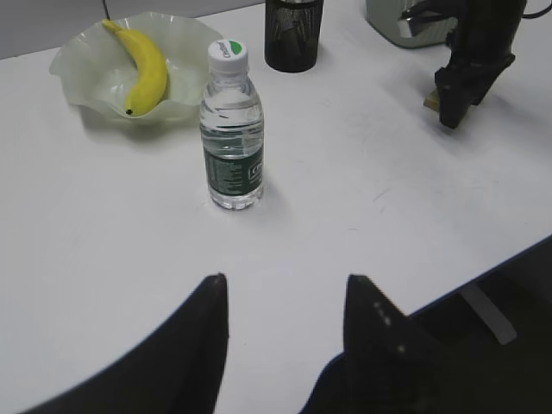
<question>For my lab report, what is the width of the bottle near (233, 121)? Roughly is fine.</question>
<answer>5 cm</answer>
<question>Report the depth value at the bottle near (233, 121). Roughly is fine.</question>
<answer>36 cm</answer>
